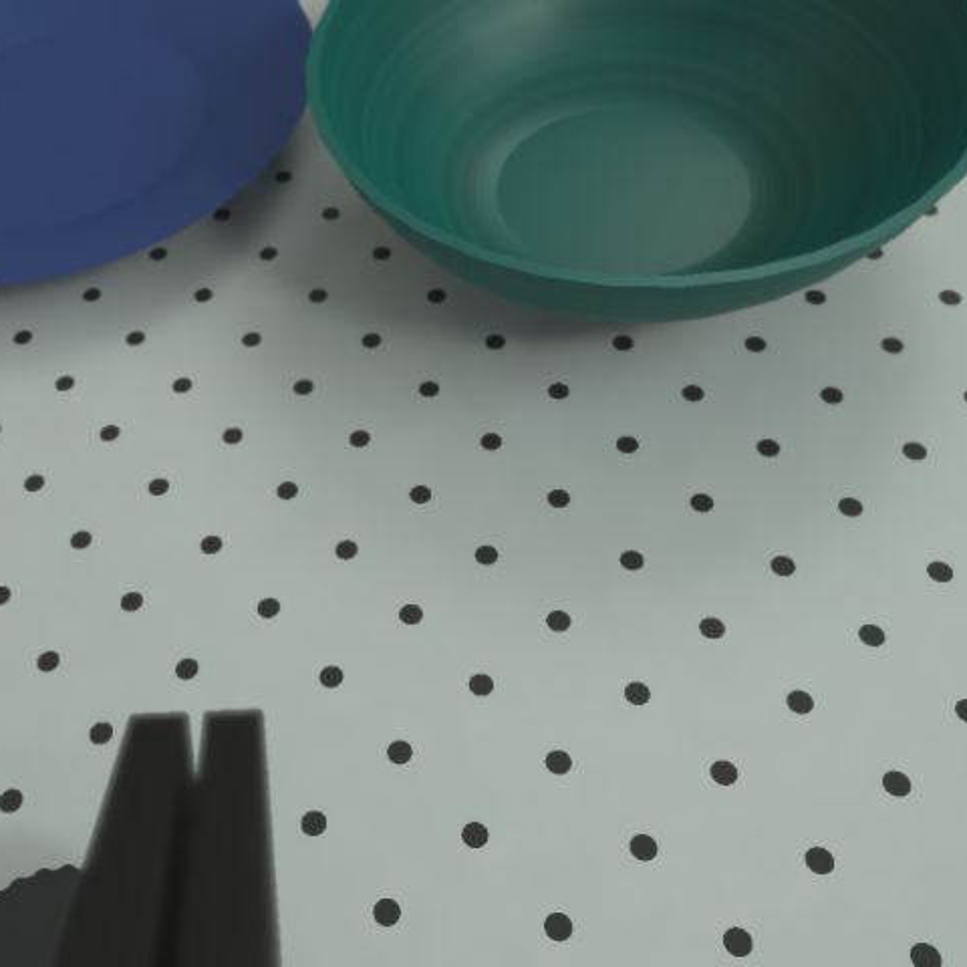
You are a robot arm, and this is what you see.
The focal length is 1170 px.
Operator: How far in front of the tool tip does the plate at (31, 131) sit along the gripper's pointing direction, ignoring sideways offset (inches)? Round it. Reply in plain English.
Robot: Projected onto the approach axis, the distance from the fingertips to the plate at (31, 131) comes to 12in.
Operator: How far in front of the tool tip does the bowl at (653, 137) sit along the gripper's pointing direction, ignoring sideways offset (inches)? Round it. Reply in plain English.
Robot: Projected onto the approach axis, the distance from the fingertips to the bowl at (653, 137) comes to 10in.
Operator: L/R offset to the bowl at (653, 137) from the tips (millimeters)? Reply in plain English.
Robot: Lining my fingers up with the bowl at (653, 137) takes a sideways move of 105mm right.
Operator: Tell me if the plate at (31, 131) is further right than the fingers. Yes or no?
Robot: No.
